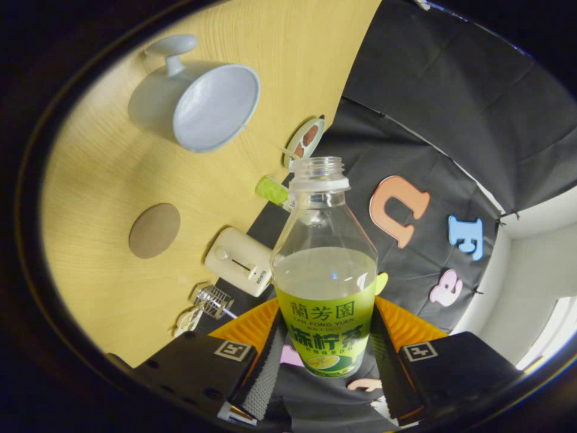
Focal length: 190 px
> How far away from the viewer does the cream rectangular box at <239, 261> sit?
approximately 44.5 cm
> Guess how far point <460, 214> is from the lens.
approximately 75.6 cm
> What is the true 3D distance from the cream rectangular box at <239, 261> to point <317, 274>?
approximately 38.7 cm
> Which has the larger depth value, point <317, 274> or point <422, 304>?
point <422, 304>
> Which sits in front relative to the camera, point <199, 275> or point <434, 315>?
point <199, 275>
